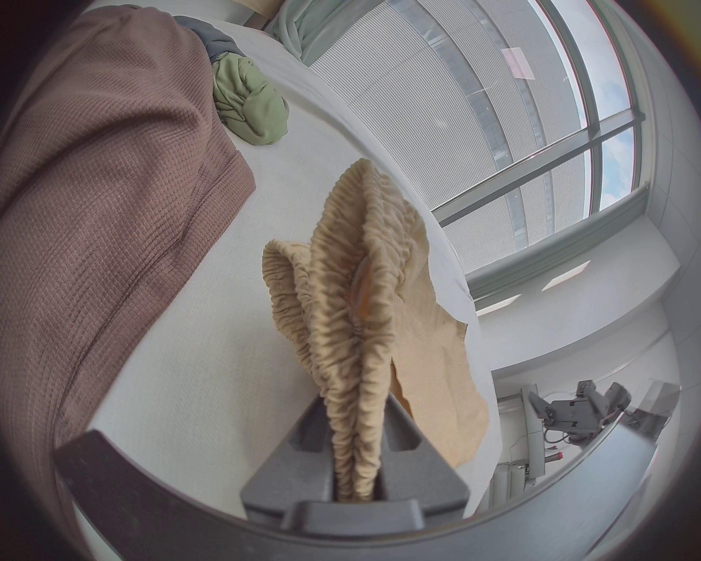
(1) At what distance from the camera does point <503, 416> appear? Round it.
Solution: About 149 cm from the camera.
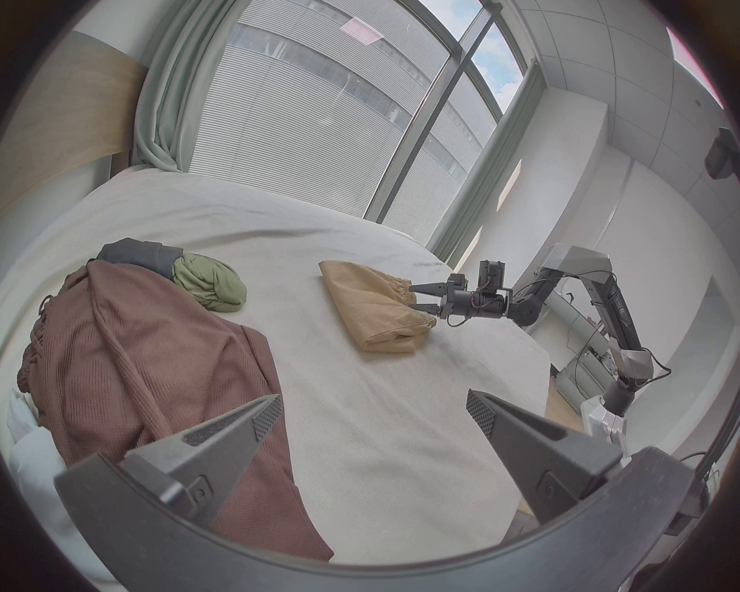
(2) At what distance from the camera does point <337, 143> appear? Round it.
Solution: About 109 cm from the camera.
